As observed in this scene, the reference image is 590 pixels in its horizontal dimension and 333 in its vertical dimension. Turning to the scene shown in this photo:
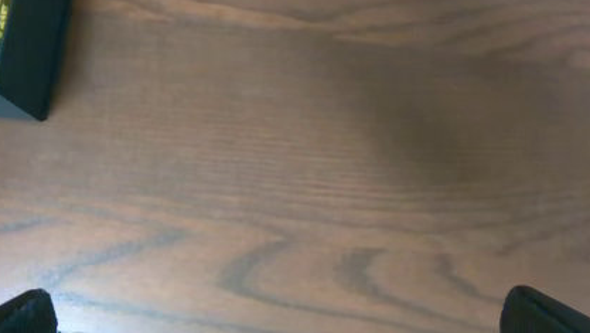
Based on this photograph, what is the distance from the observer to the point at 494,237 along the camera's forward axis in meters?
0.40

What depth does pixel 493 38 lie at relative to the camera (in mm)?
432

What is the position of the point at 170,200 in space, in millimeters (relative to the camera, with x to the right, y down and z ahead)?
(-100, 27, 362)

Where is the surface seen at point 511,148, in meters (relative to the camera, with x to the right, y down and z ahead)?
(0.190, -0.016, 0.414)

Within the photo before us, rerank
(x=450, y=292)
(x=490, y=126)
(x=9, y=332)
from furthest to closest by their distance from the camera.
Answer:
(x=490, y=126), (x=450, y=292), (x=9, y=332)

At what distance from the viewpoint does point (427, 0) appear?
429mm

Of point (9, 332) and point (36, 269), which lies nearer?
point (9, 332)

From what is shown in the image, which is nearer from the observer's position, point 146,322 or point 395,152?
point 146,322

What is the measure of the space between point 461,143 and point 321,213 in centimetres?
14.0

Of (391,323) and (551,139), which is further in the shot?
(551,139)

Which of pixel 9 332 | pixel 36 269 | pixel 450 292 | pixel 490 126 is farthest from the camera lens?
pixel 490 126

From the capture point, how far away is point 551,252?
0.40m

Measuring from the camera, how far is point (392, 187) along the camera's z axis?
0.39 m

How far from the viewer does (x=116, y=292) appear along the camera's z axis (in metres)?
0.34

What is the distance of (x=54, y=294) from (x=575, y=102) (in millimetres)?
474

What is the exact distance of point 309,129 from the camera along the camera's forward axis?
389 millimetres

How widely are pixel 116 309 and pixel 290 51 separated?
253mm

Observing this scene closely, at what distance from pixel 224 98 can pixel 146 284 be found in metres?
0.16

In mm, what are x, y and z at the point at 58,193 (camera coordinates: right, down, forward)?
(-185, 21, 350)

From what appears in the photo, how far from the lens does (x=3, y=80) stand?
0.29m

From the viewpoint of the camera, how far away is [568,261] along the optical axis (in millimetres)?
402

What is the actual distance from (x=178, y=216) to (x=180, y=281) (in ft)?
0.16

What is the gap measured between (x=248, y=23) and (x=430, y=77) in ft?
0.56
